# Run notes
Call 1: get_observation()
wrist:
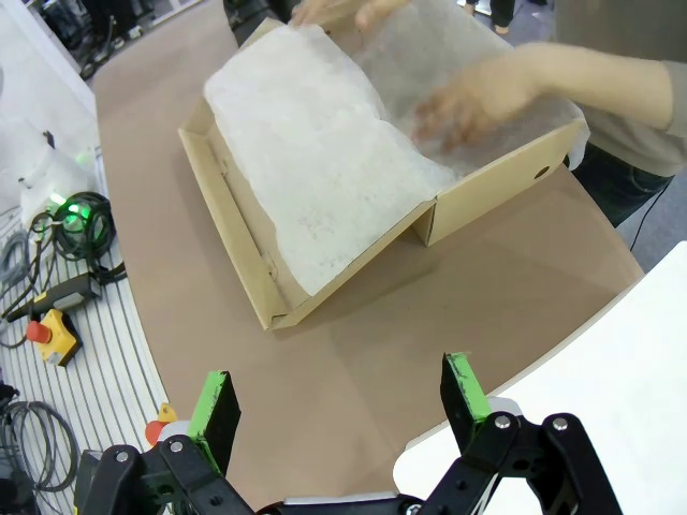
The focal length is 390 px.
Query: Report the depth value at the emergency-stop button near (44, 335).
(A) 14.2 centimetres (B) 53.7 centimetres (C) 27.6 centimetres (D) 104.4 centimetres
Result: B
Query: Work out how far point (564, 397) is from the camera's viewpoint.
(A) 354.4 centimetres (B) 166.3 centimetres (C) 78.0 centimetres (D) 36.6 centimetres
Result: D
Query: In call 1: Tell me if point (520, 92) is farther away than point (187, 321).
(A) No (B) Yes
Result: A
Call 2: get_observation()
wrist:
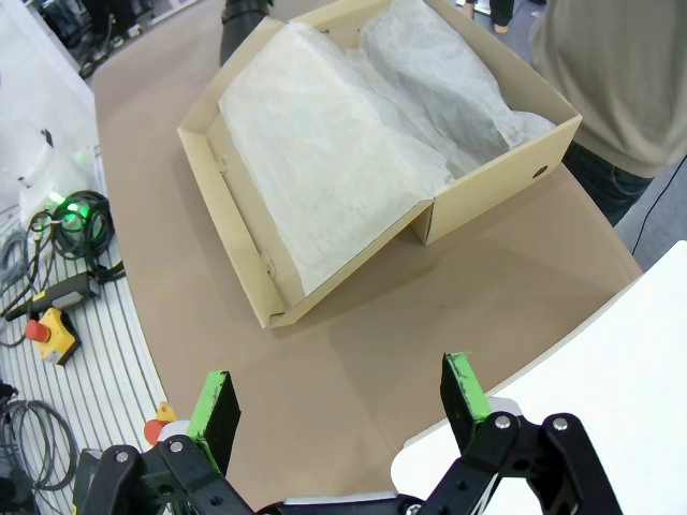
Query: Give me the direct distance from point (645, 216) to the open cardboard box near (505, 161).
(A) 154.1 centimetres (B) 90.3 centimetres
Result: A
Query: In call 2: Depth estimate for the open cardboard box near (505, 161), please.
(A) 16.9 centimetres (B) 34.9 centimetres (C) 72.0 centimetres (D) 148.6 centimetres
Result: B
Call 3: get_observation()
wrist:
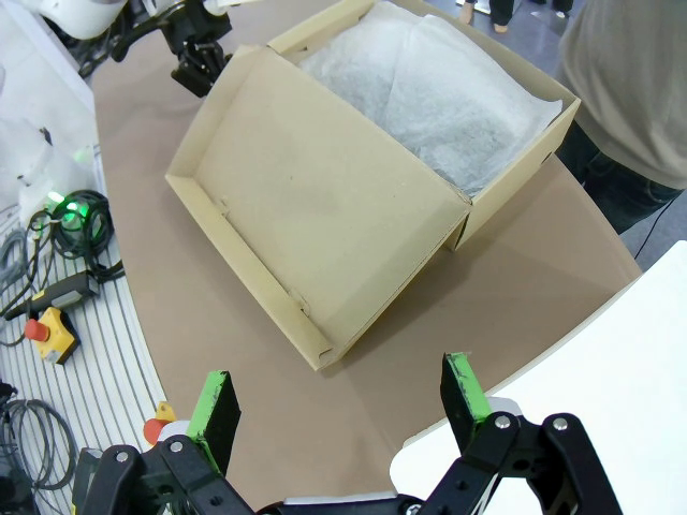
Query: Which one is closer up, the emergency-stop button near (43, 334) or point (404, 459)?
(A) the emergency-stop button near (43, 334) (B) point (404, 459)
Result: B
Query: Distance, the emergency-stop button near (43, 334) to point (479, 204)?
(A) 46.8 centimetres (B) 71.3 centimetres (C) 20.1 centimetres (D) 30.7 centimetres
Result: B
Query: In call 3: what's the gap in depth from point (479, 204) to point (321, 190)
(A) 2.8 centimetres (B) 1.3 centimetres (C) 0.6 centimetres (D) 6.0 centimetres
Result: D
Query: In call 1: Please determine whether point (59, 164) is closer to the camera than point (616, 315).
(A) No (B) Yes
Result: A
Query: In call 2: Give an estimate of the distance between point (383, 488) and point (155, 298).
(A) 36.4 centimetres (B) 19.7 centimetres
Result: A
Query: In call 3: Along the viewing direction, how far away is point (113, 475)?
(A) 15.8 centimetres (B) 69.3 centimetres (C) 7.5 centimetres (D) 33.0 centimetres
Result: C
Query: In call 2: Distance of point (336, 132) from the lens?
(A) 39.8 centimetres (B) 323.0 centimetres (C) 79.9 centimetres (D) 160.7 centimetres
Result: A
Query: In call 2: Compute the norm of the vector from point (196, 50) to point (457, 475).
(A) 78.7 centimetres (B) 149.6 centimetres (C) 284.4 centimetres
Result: A
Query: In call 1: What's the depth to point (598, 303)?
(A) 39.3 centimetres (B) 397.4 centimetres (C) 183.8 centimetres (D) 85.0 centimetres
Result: A
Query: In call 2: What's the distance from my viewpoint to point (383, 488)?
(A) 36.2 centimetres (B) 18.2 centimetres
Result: A
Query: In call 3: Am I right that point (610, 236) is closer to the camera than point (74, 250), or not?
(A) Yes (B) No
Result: A
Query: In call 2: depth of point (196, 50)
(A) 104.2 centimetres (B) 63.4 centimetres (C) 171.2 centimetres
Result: B
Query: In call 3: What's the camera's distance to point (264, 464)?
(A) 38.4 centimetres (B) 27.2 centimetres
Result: A
